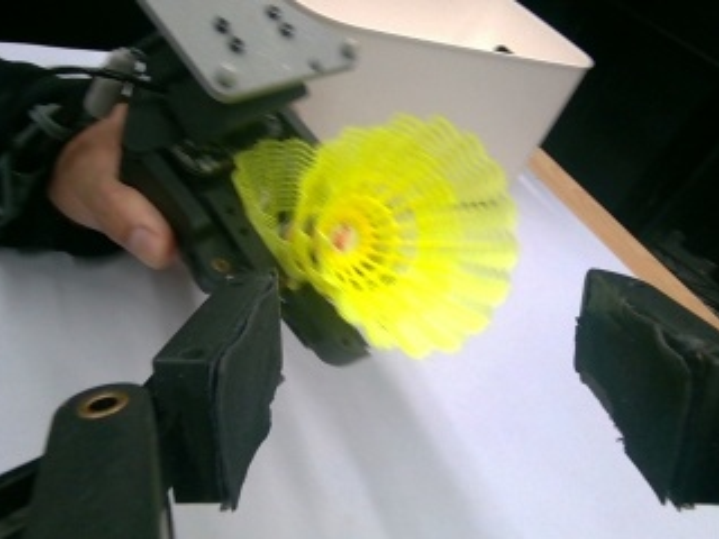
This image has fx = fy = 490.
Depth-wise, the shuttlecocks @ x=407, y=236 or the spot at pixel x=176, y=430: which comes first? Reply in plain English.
The spot at pixel x=176, y=430, by the look of it.
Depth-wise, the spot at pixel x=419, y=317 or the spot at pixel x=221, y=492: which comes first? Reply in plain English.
The spot at pixel x=221, y=492, by the look of it.
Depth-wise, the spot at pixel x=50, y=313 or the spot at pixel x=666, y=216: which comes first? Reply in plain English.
The spot at pixel x=50, y=313, by the look of it.
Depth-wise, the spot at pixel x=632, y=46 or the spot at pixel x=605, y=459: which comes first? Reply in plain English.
The spot at pixel x=605, y=459, by the look of it.
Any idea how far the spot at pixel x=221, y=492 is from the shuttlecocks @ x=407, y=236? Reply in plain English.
4.4 in
